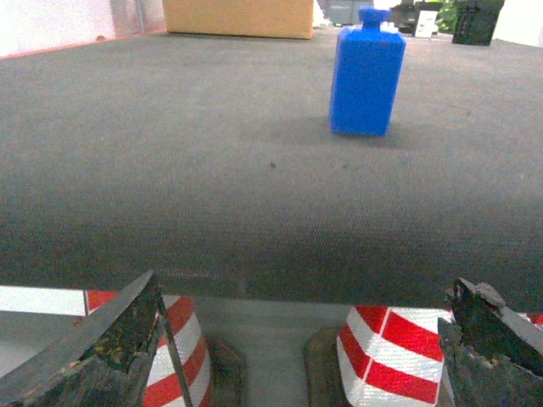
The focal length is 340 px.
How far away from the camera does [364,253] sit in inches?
7.53

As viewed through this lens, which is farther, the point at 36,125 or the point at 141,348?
the point at 36,125

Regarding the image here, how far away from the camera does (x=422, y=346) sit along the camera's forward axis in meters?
0.661

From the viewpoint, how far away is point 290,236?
0.630 ft

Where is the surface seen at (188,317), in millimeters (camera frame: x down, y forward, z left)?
(201, 648, 171)

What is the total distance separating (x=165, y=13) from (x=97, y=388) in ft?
4.004

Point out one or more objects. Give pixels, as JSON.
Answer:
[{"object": "cardboard box", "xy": [237, 17]}]

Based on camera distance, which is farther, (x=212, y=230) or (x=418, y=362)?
(x=418, y=362)

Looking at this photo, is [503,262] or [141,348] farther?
[503,262]

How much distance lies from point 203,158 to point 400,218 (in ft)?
0.443

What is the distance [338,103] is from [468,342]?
21.3 cm

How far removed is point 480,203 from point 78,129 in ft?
0.984

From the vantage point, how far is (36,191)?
0.204 metres

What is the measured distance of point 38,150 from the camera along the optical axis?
0.784 feet

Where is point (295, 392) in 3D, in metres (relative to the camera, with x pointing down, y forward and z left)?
(0.433, 0.818, -0.039)

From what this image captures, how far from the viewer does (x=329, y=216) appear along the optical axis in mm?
196

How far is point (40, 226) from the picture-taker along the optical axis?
20.1cm

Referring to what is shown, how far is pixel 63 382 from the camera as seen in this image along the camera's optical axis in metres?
0.060
